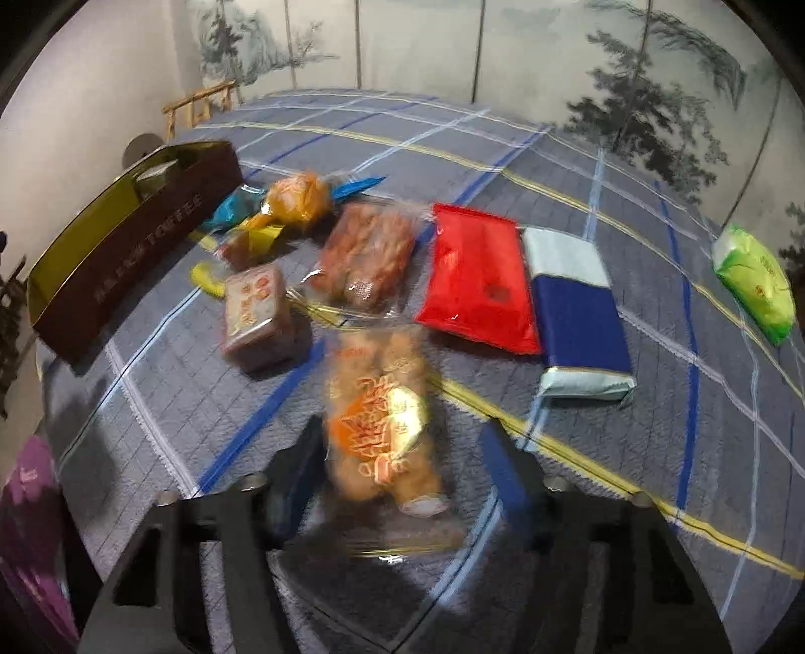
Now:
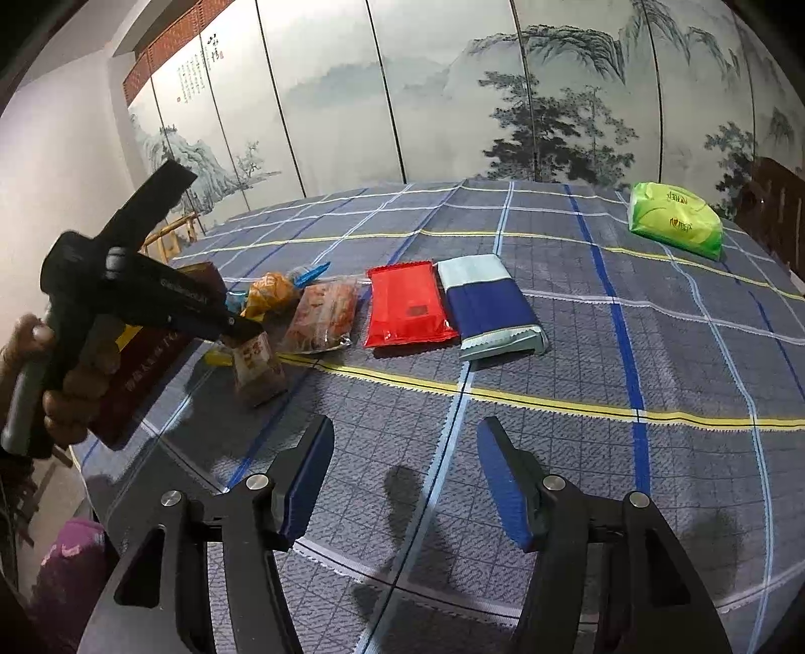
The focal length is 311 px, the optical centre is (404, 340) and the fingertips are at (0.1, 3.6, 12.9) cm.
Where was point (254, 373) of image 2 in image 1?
[250, 334]
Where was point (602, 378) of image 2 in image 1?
[664, 460]
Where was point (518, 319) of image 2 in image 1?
[615, 360]
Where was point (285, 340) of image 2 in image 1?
[306, 283]
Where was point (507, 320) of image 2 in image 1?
[602, 356]
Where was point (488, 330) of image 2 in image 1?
[582, 365]
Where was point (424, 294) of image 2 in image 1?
[506, 270]
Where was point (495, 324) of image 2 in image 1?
[589, 356]
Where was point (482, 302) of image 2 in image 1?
[577, 312]
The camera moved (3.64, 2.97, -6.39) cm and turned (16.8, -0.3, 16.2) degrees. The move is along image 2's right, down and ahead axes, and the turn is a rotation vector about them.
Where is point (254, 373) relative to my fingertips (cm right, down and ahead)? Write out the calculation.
In image 1: (250, 334)
Lens distortion: small
Corrected for the turn = (250, 334) rotated by (-16.8, 0.3, -16.2) degrees = (261, 473)
Shift in y = 473 - 373 = 100 px
Pixels from centre = 473 - 340 = 133 px
Depth = (focal length · move down - pixels from centre · move ahead) / shift = (311 · 2.97 - 133 · (-6.39)) / 100 = (923.67 - (-849.87)) / 100 = 1773.54 / 100 = 17.7 cm
Right of the camera ≈ -9.4 cm
Down from the camera ≈ 2.0 cm
Offset = (right, down, depth) - fingertips = (-9.4, 2.0, 17.7) - (0.1, 3.6, 12.9) = (-9.5, -1.6, 4.8) cm
Would closing now pinch that exact spot? no
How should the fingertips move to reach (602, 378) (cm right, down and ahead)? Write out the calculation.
In image 1: (664, 460)
Lens distortion: too large to triangulate
Depth by eye ≈ 15.7 cm
Right of the camera ≈ 11.8 cm
Down from the camera ≈ 2.2 cm
Offset = (right, down, depth) - fingertips = (11.8, 2.2, 15.7) - (0.1, 3.6, 12.9) = (11.7, -1.4, 2.8) cm
Would closing now pinch that exact spot? no
